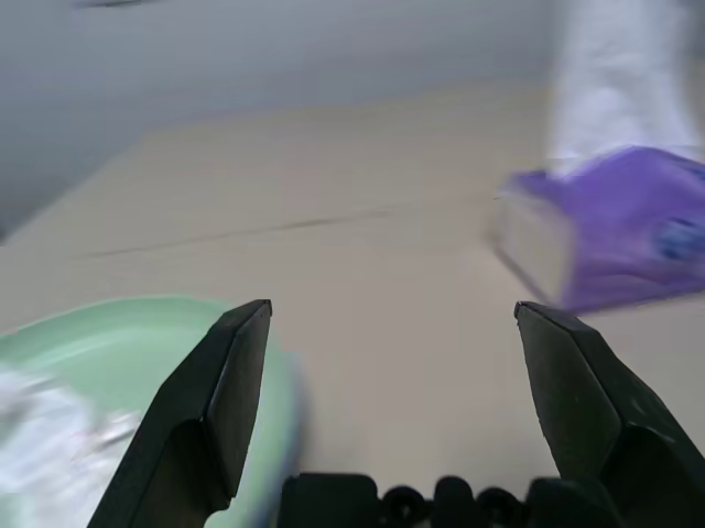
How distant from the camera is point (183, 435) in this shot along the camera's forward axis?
0.071 meters

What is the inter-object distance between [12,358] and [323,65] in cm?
109.8

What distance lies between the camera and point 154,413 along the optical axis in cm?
7.2

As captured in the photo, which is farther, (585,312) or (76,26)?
(76,26)

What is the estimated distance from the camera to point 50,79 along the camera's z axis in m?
1.107

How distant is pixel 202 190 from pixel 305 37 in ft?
2.506

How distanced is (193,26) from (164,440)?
1240mm

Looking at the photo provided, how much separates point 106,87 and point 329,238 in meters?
1.081

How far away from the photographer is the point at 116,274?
0.369 metres

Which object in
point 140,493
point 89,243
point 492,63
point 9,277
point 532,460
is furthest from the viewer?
point 492,63

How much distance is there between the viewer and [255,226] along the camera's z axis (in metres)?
0.424

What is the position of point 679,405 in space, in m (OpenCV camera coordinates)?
(0.147, 0.061, 0.194)

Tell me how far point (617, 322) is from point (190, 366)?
24.3cm

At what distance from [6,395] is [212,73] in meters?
1.142

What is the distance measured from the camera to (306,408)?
0.715 feet

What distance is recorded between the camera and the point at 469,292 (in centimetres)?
28.6

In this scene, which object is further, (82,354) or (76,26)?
(76,26)

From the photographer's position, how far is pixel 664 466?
72mm

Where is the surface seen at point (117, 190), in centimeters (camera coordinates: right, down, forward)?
(-32.4, -10.8, 58.7)

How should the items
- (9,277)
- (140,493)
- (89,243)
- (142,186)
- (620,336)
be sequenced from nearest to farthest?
(140,493) → (620,336) → (9,277) → (89,243) → (142,186)

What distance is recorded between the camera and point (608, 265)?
0.234 m

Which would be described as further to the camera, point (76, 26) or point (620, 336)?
point (76, 26)

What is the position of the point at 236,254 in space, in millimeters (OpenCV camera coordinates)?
(-102, -13, 375)
